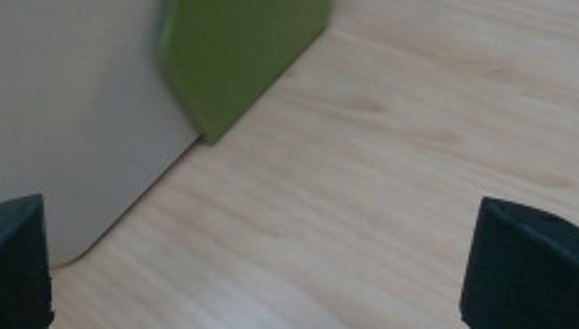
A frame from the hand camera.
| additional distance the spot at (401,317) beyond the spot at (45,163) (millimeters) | 41 |
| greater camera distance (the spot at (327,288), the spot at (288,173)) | spot at (288,173) |
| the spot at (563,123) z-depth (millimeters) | 275 |
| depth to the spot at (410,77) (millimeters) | 292 |
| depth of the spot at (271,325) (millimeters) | 186 |
